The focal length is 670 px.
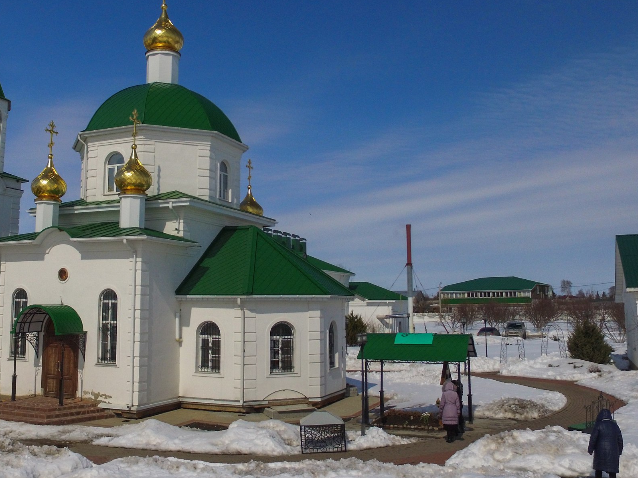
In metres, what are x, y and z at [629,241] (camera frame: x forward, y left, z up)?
(30.44, -13.29, -0.06)

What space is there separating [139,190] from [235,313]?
4479mm

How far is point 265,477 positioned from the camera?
10.9m

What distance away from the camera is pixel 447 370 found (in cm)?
1708

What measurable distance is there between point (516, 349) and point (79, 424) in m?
33.2

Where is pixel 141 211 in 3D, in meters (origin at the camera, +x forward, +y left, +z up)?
(18.61, 5.06, 0.78)

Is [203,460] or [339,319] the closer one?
[203,460]

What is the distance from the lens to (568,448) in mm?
13052

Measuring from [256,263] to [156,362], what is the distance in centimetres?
397

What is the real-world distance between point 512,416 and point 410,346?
12.9 ft

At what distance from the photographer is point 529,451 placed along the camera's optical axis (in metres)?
12.8

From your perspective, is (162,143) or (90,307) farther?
(162,143)

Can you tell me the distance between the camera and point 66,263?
60.0ft

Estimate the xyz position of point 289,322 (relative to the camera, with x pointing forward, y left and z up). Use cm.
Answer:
(1872, 85, -230)

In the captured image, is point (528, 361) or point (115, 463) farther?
point (528, 361)

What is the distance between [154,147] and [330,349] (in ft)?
27.6

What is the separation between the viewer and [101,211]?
20456 mm

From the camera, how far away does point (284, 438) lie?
14247 millimetres

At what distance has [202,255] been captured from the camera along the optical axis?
20.2 metres

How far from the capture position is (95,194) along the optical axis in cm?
2147

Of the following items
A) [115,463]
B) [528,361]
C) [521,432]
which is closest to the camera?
[115,463]

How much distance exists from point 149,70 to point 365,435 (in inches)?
597

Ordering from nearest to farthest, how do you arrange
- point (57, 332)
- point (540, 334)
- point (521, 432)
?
point (521, 432) < point (57, 332) < point (540, 334)
